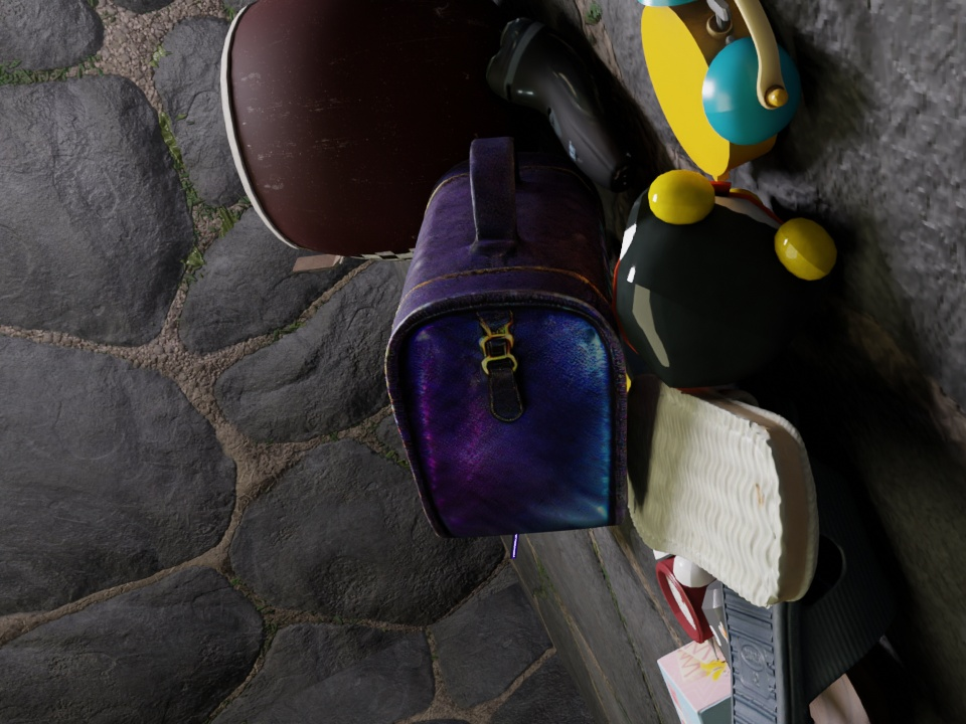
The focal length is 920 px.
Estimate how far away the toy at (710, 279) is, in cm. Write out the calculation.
Endpoints: (752, 194), (666, 384)
True size: about 10.5 cm
Size in the image = sqrt((752 - 666)^2 + (384 - 194)^2) = 209 px
Depth = focal length * true size / size in the image = 920 * 10.5 / 209 = 46.2 cm
